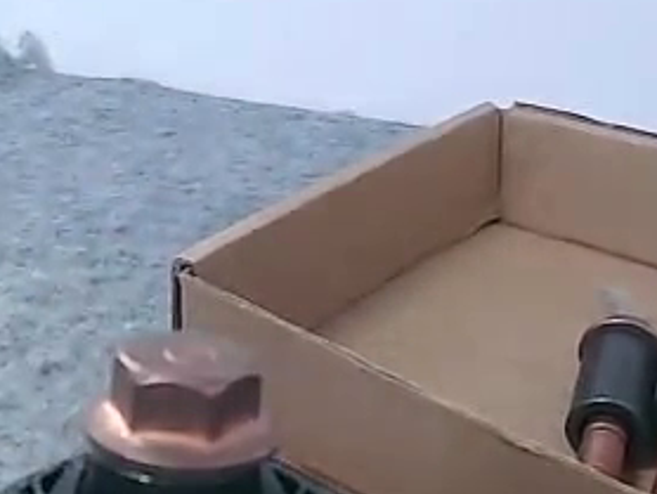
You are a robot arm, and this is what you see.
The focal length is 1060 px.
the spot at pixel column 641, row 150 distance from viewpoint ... 321mm.
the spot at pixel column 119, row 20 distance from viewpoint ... 480mm.
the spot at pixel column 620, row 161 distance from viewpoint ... 326mm.
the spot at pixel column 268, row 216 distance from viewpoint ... 268mm.
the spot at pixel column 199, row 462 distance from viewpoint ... 107mm.
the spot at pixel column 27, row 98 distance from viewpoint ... 469mm.
